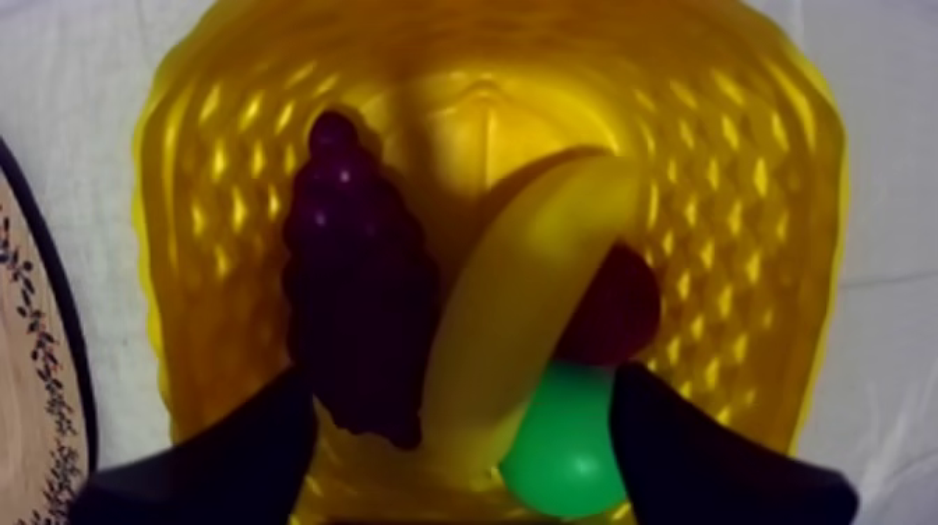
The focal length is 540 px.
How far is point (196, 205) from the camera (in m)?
0.119
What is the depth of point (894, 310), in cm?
26.1
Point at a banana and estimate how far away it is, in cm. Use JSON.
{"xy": [510, 328], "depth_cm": 17.0}
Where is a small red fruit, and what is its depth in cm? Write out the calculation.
Position in the image: (623, 307)
Edges: (593, 364), (646, 264)
Size in pixels = sqrt((646 - 593)^2 + (364 - 264)^2) = 113 px
Physical size ≈ 4.2 cm
Distance from the camera = focal length * physical size / size in pixels = 540 * 4.2 / 113 = 20.1 cm
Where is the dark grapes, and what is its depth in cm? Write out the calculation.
Position in the image: (358, 300)
Edges: (284, 279), (438, 283)
Size in pixels = sqrt((438 - 284)^2 + (283 - 279)^2) = 154 px
Physical size ≈ 5.1 cm
Distance from the camera = focal length * physical size / size in pixels = 540 * 5.1 / 154 = 17.9 cm
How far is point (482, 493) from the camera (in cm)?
21.3
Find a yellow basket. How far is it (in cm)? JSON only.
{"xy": [210, 152], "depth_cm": 12.1}
